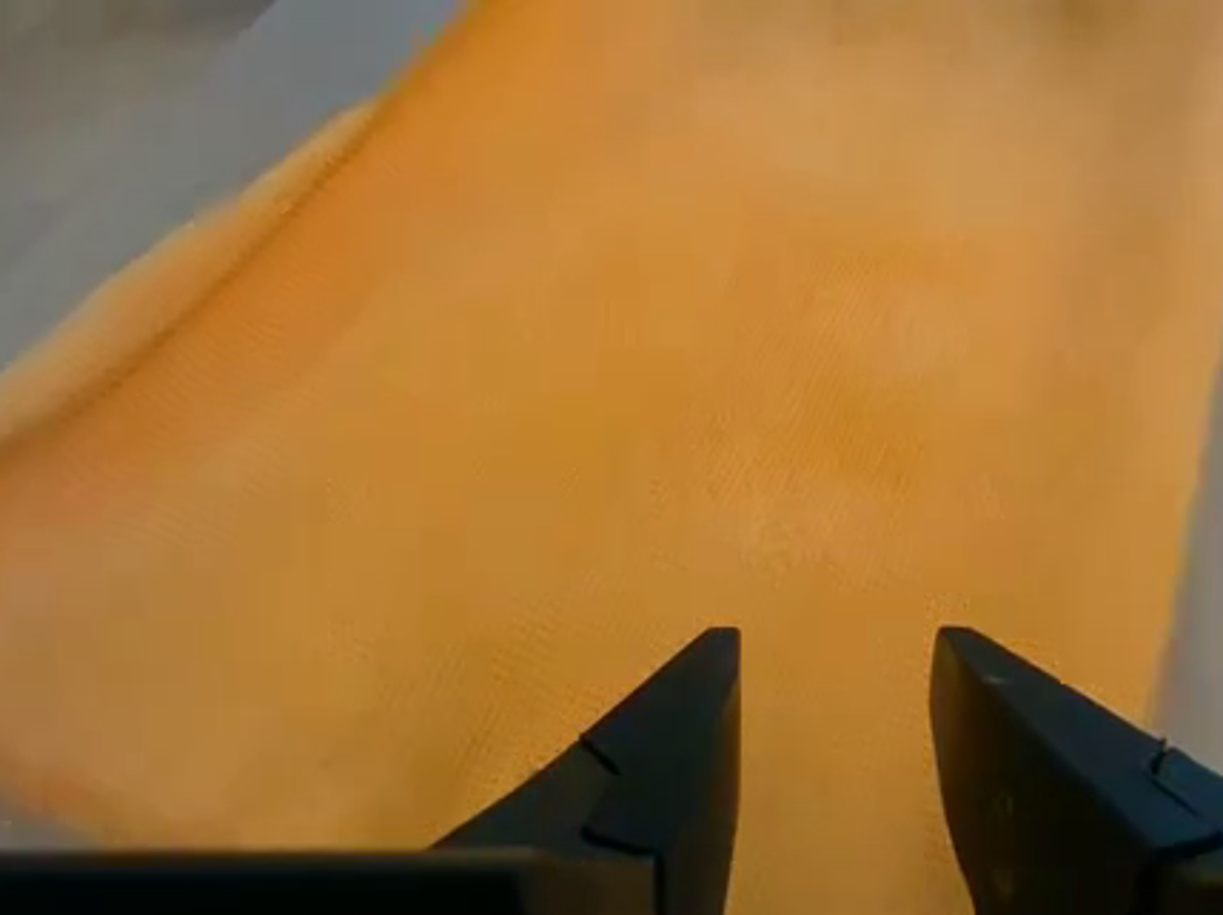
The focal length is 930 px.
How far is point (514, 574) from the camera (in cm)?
14.9
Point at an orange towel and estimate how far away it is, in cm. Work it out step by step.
Position in the image: (699, 329)
Edges: (60, 331), (1177, 545)
Apparent size = sqrt((1177 - 60)^2 + (545 - 331)^2) = 1137 px
Real size: about 21.0 cm
Depth = focal length * real size / apparent size = 930 * 21.0 / 1137 = 17.2 cm
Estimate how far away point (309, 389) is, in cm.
16.7
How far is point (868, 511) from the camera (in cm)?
16.2
